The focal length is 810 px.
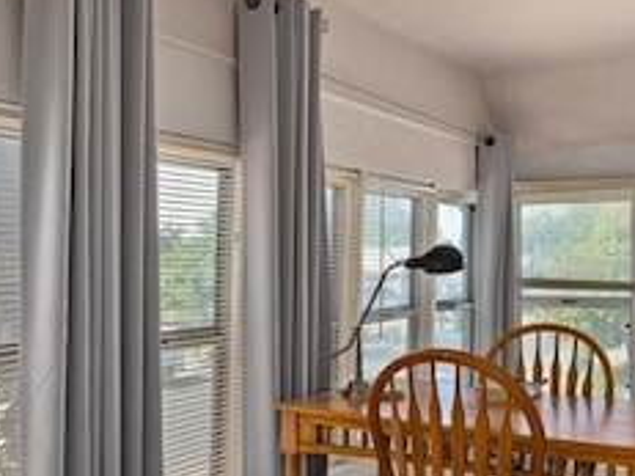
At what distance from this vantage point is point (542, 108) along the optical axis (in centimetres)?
493

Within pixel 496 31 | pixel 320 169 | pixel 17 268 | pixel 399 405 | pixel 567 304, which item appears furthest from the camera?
pixel 567 304

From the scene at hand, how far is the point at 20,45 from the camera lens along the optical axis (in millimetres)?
2142

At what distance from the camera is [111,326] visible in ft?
7.15

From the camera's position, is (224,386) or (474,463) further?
(224,386)

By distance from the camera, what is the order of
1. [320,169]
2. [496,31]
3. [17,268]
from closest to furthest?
1. [17,268]
2. [320,169]
3. [496,31]

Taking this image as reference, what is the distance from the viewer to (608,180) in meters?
4.91

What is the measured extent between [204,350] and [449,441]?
960 mm

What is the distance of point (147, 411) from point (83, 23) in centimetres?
110

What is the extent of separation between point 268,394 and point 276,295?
0.35 m

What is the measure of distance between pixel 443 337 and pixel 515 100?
1.50 metres

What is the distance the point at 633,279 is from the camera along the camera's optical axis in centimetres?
493

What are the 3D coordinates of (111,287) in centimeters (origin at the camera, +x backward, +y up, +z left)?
(-218, -13, 56)

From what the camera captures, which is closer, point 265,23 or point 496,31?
point 265,23

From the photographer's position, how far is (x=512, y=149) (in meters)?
5.01

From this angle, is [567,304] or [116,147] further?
[567,304]

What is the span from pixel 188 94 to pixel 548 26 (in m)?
2.01

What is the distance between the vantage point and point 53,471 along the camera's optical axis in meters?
2.01

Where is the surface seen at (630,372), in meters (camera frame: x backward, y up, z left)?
(-4.92, -0.81, -1.86)

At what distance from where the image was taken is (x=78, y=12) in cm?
210

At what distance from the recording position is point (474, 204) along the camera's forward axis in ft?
16.2

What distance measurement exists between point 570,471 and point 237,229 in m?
1.39

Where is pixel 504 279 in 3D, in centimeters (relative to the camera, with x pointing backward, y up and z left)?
(-490, -25, -111)
